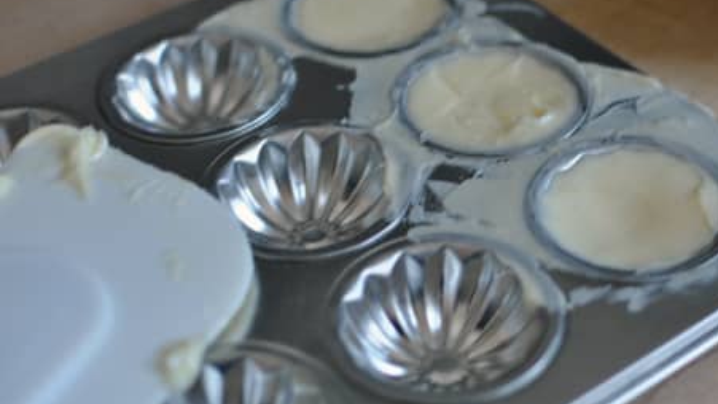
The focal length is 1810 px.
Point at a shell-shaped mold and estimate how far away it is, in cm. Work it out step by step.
Location: (446, 320)
Edges: (335, 320), (562, 320)
Size in the image = 562 − 335 = 227 px
True size ≈ 6.5 cm
Distance = focal length × true size / size in the image = 1810 × 6.5 / 227 = 51.8 cm
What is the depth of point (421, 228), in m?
0.53
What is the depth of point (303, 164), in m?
0.58
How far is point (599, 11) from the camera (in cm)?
65.2
